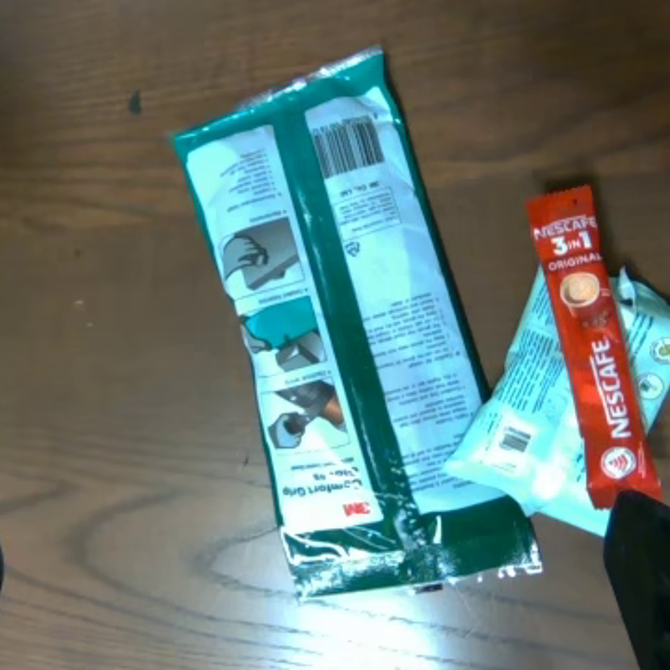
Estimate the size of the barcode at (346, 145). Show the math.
Physical size: about 3.6 cm
Edge pixels: (316, 154), (377, 137)
Size in pixels = sqrt((377 - 316)^2 + (154 - 137)^2) = 63 px
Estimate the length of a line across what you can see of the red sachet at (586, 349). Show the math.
Physical size: about 2.7 cm
Edge pixels: (564, 355), (623, 341)
Size in pixels = sqrt((623 - 564)^2 + (355 - 341)^2) = 61 px
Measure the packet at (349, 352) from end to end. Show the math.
Physical size: about 30.1 cm
Edge pixels: (269, 93), (422, 583)
Size in pixels = sqrt((422 - 269)^2 + (583 - 93)^2) = 513 px
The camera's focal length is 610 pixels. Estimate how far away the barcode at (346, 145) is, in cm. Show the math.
Depth = focal length * physical size / size in pixels = 610 * 3.6 / 63 = 34.9 cm
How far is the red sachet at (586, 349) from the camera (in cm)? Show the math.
Depth = focal length * physical size / size in pixels = 610 * 2.7 / 61 = 27.0 cm
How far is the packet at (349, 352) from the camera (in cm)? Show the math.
Depth = focal length * physical size / size in pixels = 610 * 30.1 / 513 = 35.8 cm
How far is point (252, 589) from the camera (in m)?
0.37
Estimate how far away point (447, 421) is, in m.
0.33
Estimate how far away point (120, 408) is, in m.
0.41
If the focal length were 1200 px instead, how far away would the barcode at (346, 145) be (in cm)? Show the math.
Depth = focal length * physical size / size in pixels = 1200 * 3.6 / 63 = 68.6 cm
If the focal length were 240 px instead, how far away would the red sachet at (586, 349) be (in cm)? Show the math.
Depth = focal length * physical size / size in pixels = 240 * 2.7 / 61 = 10.6 cm
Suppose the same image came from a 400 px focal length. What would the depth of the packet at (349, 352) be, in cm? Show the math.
Depth = focal length * physical size / size in pixels = 400 * 30.1 / 513 = 23.5 cm
